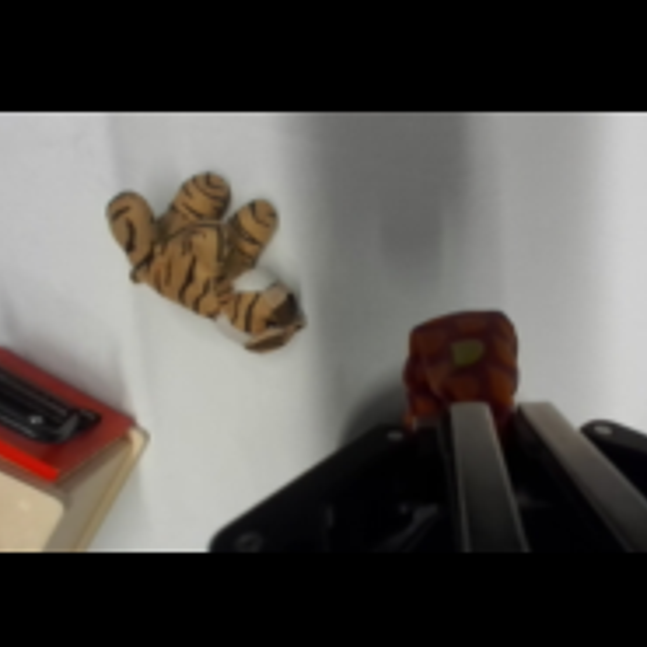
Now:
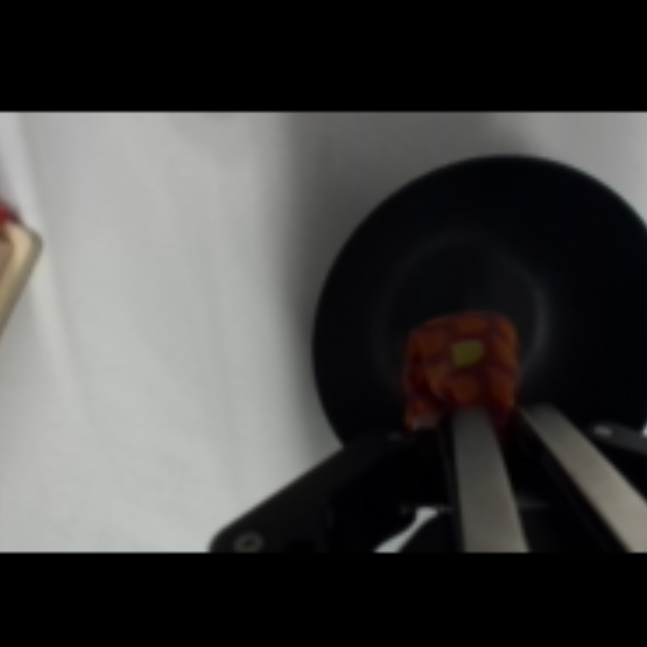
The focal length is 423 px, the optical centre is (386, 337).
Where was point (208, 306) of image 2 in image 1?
[257, 475]
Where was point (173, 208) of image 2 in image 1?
[237, 412]
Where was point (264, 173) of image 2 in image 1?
[298, 389]
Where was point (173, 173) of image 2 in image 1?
[238, 391]
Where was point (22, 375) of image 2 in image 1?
[128, 524]
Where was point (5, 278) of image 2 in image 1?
[125, 464]
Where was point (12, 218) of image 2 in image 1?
[131, 423]
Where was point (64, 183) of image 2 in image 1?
[166, 399]
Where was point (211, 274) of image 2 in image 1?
[260, 454]
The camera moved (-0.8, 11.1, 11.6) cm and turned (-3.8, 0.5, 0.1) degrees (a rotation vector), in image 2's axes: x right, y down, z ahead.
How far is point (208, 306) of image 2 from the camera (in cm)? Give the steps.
In image 1: (257, 475)
Lens distortion: small
Corrected for the turn = (257, 475) rotated by (3.8, -0.5, -0.1) degrees = (256, 445)
Disparity in y = 445 − 306 = 139 px
Pixels from centre = 445 − 337 = 108 px
Depth = (focal length × move down − pixels from centre × move ahead) ÷ disparity = (423 × 11.1 − 108 × 11.6) ÷ 139 = (4695.3 − 1252.8) ÷ 139 = 3442.5 ÷ 139 = 24.8 cm
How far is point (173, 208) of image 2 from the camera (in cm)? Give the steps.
In image 1: (237, 412)
Lens distortion: small
Corrected for the turn = (237, 412) rotated by (3.8, -0.5, -0.1) degrees = (234, 384)
Disparity in y = 384 − 208 = 176 px
Pixels from centre = 384 − 337 = 47 px
Depth = (focal length × move down − pixels from centre × move ahead) ÷ disparity = (423 × 11.1 − 47 × 11.6) ÷ 176 = (4695.3 − 545.2) ÷ 176 = 4150.1 ÷ 176 = 23.6 cm
